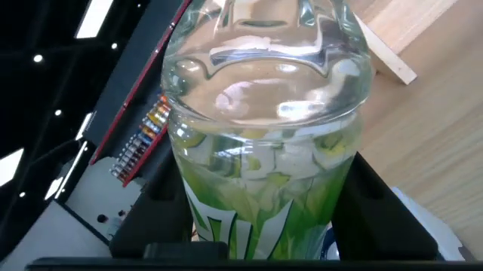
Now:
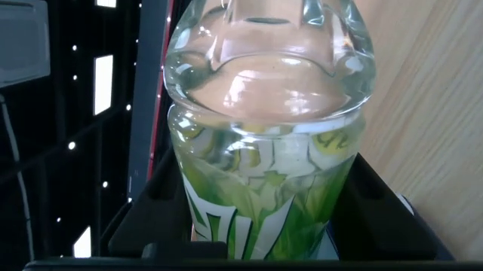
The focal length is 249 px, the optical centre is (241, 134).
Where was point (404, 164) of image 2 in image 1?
[457, 191]
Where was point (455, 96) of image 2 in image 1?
out of view
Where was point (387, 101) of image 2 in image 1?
[448, 135]
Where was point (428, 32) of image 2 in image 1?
out of view
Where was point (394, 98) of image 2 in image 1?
[458, 135]
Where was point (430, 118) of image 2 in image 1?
out of view
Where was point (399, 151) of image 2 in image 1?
[453, 180]
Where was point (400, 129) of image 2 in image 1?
[459, 162]
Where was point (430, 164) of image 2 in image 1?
out of view
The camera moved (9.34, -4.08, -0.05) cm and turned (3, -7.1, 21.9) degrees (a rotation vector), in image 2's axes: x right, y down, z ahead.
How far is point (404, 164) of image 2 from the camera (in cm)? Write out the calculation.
Same point in image 1: (457, 191)
Lens distortion: small
Corrected for the turn = (457, 191) rotated by (-3, 7.1, -21.9) degrees = (528, 110)
Disparity in x = 528 - 404 = 124 px
Pixels from centre = 528 - 241 = 287 px
Depth = (focal length * move right - pixels from centre * move ahead) / disparity = (249 * 9.34 - 287 * (-0.05)) / 124 = (2325.66 - (-14.35)) / 124 = 2340.01 / 124 = 18.9 cm
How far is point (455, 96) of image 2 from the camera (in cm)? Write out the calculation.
Same point in image 1: out of view, so can't triangulate
Depth by eye ~ 15.9 cm
